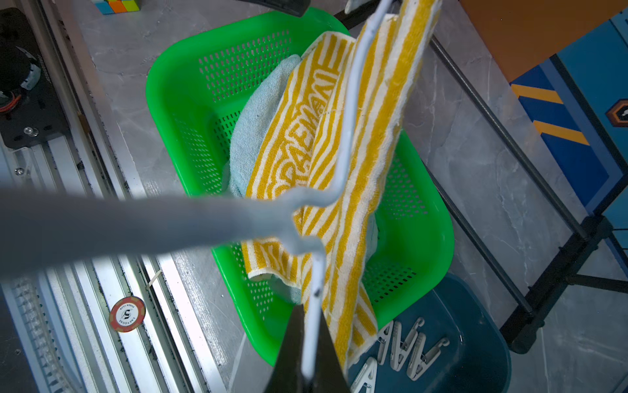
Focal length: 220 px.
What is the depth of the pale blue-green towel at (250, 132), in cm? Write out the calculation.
Real span ~ 18.6 cm
Edge pixels: (229, 186), (281, 60)
Span in the image = sqrt((281 - 229)**2 + (186 - 60)**2) = 136 px
Depth = focal length * real span / span in the image = 220 * 18.6 / 136 = 30.1 cm
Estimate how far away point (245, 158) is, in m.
0.29
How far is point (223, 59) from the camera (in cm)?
29.0
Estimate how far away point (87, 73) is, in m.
0.34
